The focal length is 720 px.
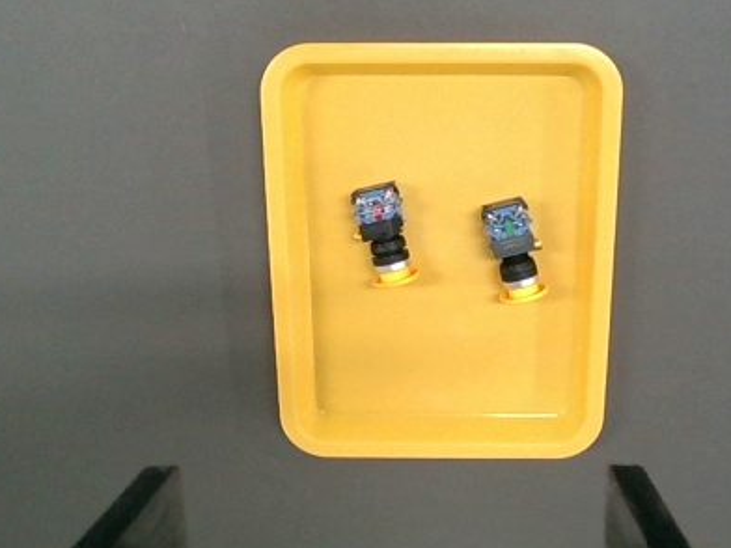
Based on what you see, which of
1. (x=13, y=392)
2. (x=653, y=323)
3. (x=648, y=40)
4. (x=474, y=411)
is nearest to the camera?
(x=648, y=40)

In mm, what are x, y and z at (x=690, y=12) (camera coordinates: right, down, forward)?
(240, -194, 504)

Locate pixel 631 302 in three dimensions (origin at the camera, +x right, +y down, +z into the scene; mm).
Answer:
(217, 24, 574)

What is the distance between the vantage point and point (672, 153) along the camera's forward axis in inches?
21.09

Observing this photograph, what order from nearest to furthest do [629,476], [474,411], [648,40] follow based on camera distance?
[629,476]
[648,40]
[474,411]

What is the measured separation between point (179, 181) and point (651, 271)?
1.265 feet

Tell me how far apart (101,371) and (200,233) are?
0.512 ft

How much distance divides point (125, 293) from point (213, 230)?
0.096 metres

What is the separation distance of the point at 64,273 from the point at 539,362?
403 mm

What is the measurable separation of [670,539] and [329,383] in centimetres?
51.7

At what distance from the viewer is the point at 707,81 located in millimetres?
517

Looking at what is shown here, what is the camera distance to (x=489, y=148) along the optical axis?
550 millimetres

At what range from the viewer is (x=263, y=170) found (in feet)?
1.897

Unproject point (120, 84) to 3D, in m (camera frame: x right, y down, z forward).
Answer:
(-0.190, -0.148, 0.571)

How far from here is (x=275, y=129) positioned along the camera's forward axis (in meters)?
0.537

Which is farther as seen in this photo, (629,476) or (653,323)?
(653,323)

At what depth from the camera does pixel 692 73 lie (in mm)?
516

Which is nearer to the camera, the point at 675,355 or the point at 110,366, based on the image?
the point at 675,355

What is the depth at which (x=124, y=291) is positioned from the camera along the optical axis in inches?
24.49

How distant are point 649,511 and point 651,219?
47.1 centimetres

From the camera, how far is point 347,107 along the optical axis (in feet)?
1.815

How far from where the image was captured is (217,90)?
0.563m

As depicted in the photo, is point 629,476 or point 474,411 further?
point 474,411
